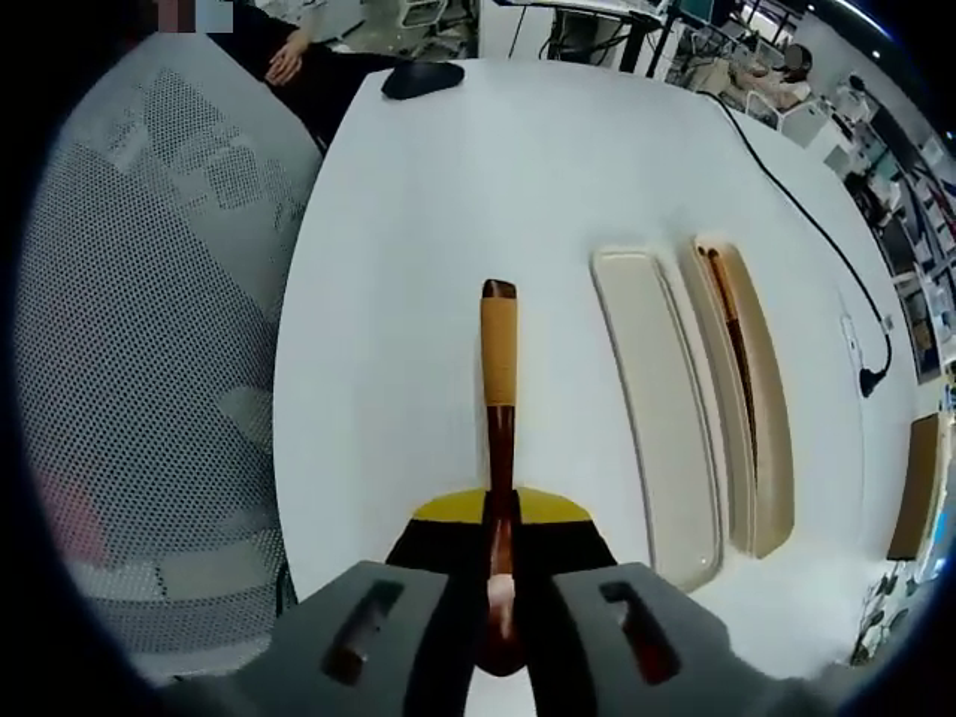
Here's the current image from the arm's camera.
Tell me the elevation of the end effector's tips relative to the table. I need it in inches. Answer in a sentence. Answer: The tips are 1.4 in up.
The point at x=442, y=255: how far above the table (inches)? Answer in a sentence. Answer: Its height is 0.0 in.
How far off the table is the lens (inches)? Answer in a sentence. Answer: It's 6.8 in up.
